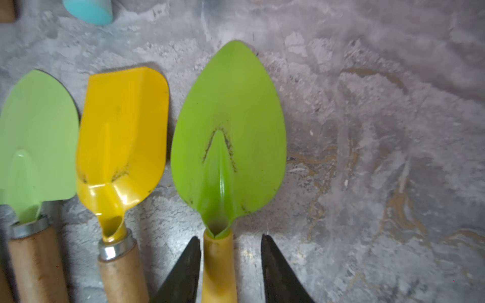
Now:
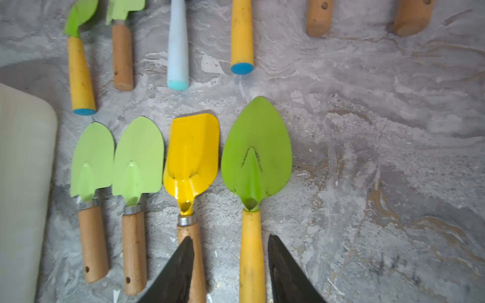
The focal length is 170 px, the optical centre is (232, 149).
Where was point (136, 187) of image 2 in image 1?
[34, 191]
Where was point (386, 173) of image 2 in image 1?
[418, 169]
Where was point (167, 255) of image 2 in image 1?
[100, 284]
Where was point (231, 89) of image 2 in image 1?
[188, 25]
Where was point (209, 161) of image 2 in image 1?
[149, 151]
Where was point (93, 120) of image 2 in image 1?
out of view
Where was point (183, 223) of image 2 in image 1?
[108, 254]
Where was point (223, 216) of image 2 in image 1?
[179, 230]
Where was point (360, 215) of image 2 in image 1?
[374, 227]
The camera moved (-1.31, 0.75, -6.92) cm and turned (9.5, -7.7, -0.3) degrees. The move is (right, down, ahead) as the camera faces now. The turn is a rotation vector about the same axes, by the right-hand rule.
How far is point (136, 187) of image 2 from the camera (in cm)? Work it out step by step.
In image 1: (34, 191)
Lens distortion: small
Corrected for the turn = (34, 191) rotated by (-9.5, 7.7, 0.3) degrees = (72, 214)
Shift in x = 72 - 136 = -64 px
Pixels from centre = 72 - 232 = -160 px
Depth = (focal length × move right - pixels from centre × move ahead) / shift = (170 × (-1.31) - (-160) × (-6.92)) / (-64) = (-222.7 - 1107.2) / (-64) = -1329.9 / (-64) = 20.8 cm
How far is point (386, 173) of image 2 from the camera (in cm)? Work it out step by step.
In image 1: (418, 169)
Lens distortion: small
Corrected for the turn = (418, 169) rotated by (-9.5, 7.7, 0.3) degrees = (487, 206)
Shift in x = 487 - 386 = 101 px
Pixels from centre = 487 - 232 = 255 px
Depth = (focal length × move right - pixels from centre × move ahead) / shift = (170 × (-1.31) - 255 × (-6.92)) / 101 = (-222.7 - (-1764.6)) / 101 = 1541.9 / 101 = 15.3 cm
